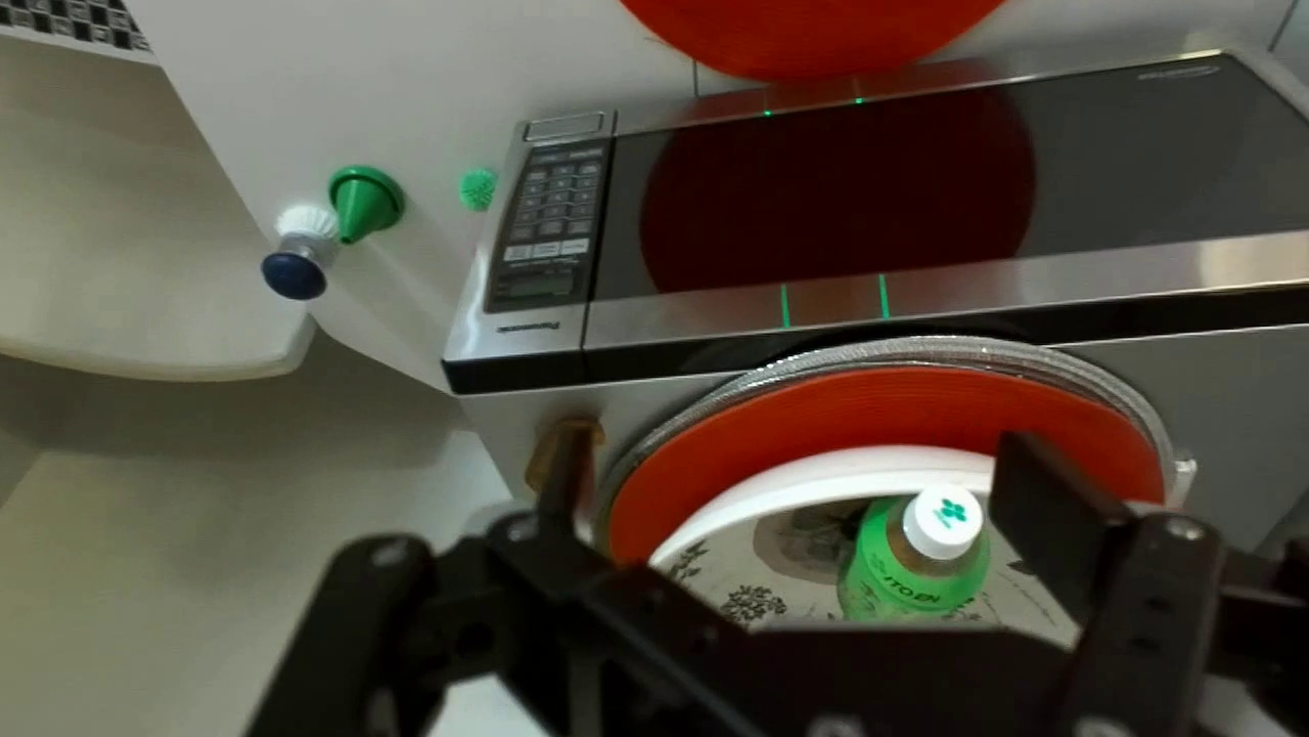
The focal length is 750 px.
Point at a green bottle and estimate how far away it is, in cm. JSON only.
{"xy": [915, 571], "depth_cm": 37.2}
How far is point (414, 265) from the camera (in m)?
0.792
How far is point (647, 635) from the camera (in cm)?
8.5
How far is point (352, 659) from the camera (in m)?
0.087
